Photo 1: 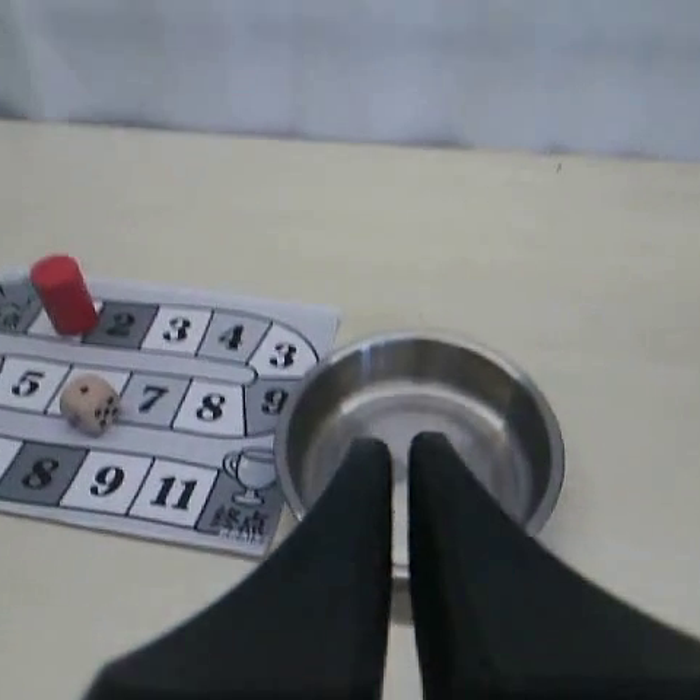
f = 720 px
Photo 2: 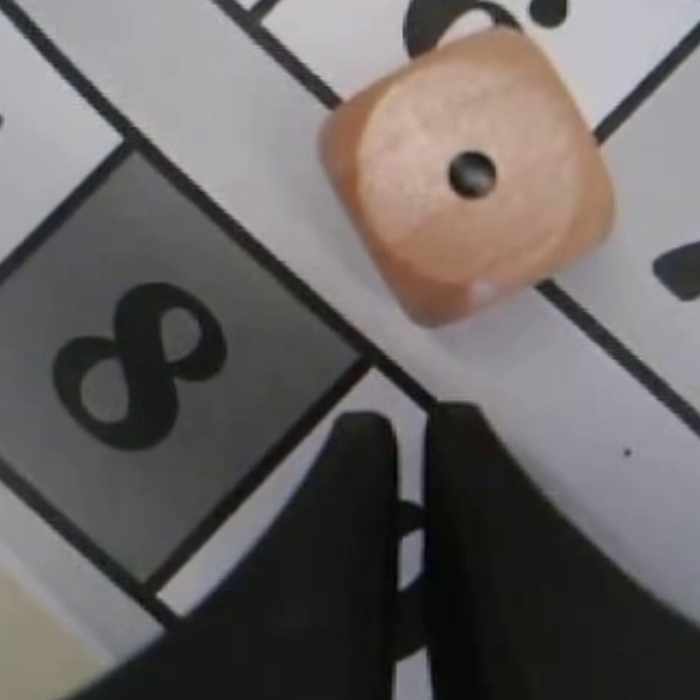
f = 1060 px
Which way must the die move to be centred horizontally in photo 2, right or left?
left
